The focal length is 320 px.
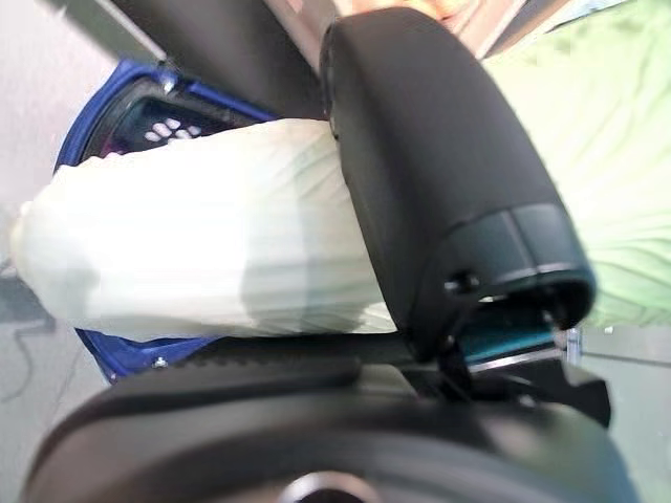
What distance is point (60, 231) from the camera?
10.3 centimetres

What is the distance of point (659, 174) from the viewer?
0.260ft

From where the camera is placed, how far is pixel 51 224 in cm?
10.4

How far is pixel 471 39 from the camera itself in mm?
379

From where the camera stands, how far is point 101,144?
0.309 metres

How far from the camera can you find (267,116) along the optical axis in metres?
0.400

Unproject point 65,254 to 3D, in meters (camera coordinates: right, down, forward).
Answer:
(-0.088, 0.002, 0.104)

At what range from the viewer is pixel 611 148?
0.080 metres

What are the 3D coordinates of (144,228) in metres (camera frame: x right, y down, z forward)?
(-0.061, -0.006, 0.103)

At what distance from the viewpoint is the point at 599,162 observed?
0.081 meters

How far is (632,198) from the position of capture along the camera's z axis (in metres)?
0.080
